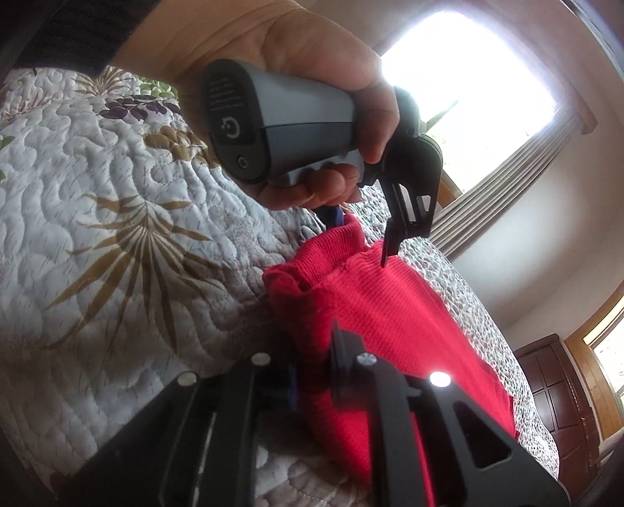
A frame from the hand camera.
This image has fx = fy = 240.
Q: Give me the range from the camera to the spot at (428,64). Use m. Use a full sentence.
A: The spot at (428,64) is at a depth of 1.392 metres.
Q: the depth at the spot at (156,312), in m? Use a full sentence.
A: The range from the camera to the spot at (156,312) is 0.117 metres.
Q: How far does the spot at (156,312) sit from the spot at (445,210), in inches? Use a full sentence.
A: The Euclidean distance from the spot at (445,210) to the spot at (156,312) measures 71.3 inches.
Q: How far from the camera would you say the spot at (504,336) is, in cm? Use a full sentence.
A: Seen from the camera, the spot at (504,336) lies at a depth of 155.3 centimetres.
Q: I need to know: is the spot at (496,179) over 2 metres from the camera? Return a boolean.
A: False
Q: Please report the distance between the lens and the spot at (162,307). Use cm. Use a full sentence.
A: Seen from the camera, the spot at (162,307) lies at a depth of 12.2 centimetres.
